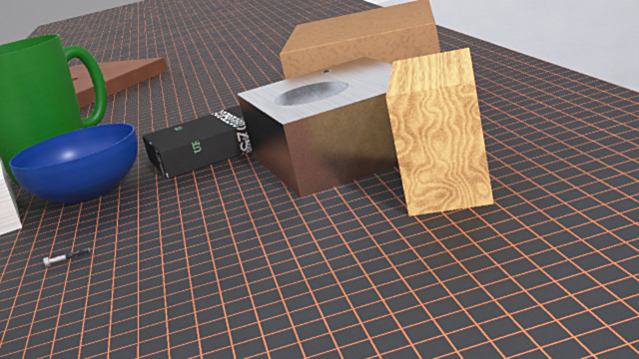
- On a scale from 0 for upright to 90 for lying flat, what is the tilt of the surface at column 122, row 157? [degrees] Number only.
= 12
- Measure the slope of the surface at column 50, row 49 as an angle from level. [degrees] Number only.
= 89
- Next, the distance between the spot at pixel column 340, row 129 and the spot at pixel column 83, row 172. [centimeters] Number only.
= 17.5
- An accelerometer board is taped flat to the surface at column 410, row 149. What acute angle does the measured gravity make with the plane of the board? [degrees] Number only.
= 0
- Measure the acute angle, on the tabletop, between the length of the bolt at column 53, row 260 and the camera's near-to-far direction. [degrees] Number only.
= 80
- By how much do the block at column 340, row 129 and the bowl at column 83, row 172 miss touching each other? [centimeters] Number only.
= 7.5
